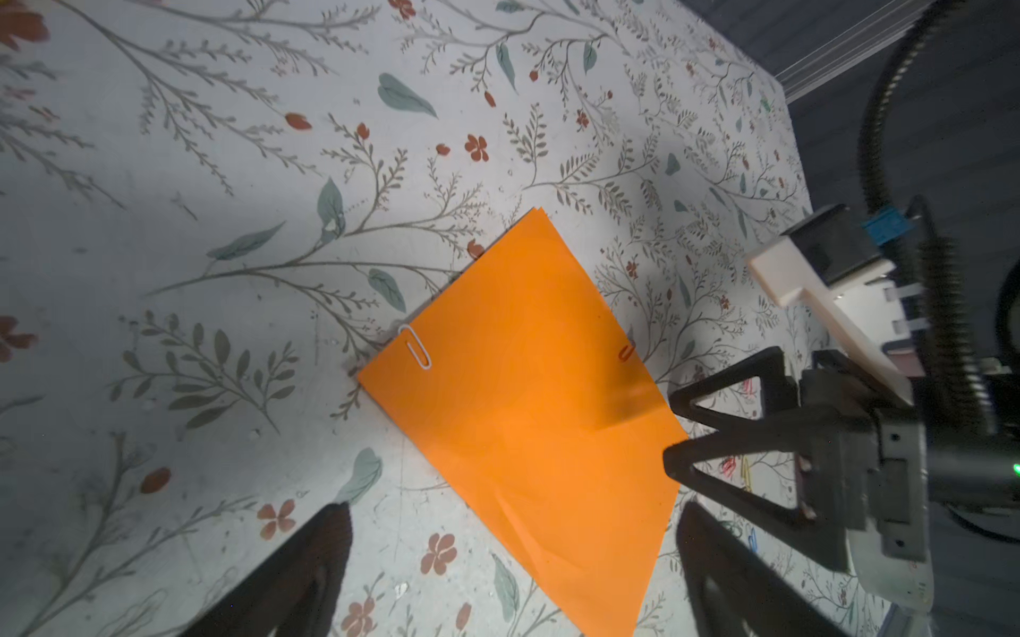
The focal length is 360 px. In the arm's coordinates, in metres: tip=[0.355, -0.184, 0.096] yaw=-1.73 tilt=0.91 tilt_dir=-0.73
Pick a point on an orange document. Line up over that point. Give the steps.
Orange document: at (543, 423)
Going straight down, the gripper lands at: (407, 480)
Error right in the image ≈ 0.078 m
Error up in the image ≈ 0.022 m
Image right, in the arm's axes = (cos(yaw), sin(yaw)) = (cos(-1.73), sin(-1.73)) = (-0.159, -0.987)
Image up, in the arm's axes = (-sin(yaw), cos(yaw)) = (0.987, -0.159)
Move = error right × image right + error up × image up = 0.078 × (-0.159, -0.987) + 0.022 × (0.987, -0.159) = (0.009, -0.080) m
New position = tip + move = (0.355, -0.184) + (0.009, -0.080) = (0.364, -0.264) m
Length of the move = √(0.009² + (-0.080)²) = 0.081 m
Lined up to begin with (within 0.02 m)? 0.081 ≥ 0.02, so no
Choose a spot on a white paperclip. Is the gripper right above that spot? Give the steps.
White paperclip: at (426, 366)
Going straight down, the gripper lands at: (407, 480)
Error right in the image ≈ 0.006 m
Error up in the image ≈ 0.047 m
Image right, in the arm's axes = (cos(yaw), sin(yaw)) = (cos(-1.73), sin(-1.73)) = (-0.159, -0.987)
Image up, in the arm's axes = (-sin(yaw), cos(yaw)) = (0.987, -0.159)
Move = error right × image right + error up × image up = 0.006 × (-0.159, -0.987) + 0.047 × (0.987, -0.159) = (0.045, -0.013) m
New position = tip + move = (0.355, -0.184) + (0.045, -0.013) = (0.400, -0.197) m
Length of the move = √(0.045² + (-0.013)²) = 0.047 m
Lined up (within 0.02 m)? 0.047 ≥ 0.02, so no
